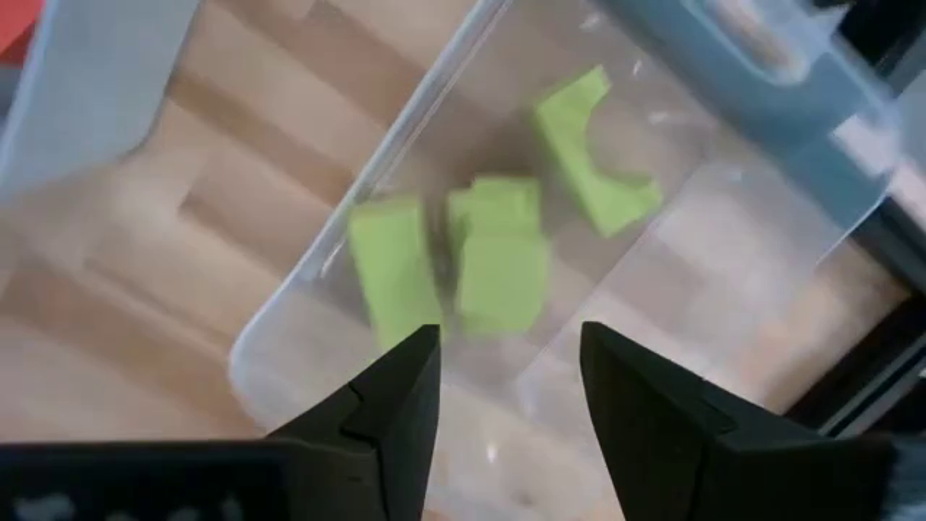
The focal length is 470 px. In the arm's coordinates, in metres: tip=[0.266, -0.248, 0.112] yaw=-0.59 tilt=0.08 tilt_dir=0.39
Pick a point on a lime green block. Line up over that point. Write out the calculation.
Lime green block: at (387, 236)
Where the gripper would land: (487, 246)
Offset right in the image ~ -0.040 m
Offset up in the image ~ 0.004 m
Image right, in the arm's axes = (cos(yaw), sin(yaw)) = (cos(-0.59), sin(-0.59)) = (0.831, -0.556)
Image up, in the arm's axes = (-sin(yaw), cos(yaw)) = (0.556, 0.831)
Move = offset right * image right + offset up * image up = -0.040 * (0.831, -0.556) + 0.004 * (0.556, 0.831) = (-0.031, 0.026) m
Goal = tip + move = (0.266, -0.248) + (-0.031, 0.026) = (0.235, -0.222) m
Length of the move = sqrt((-0.031)**2 + 0.026**2) = 0.040 m
Lined up already (within 0.02 m)? 0.040 >= 0.02, so no
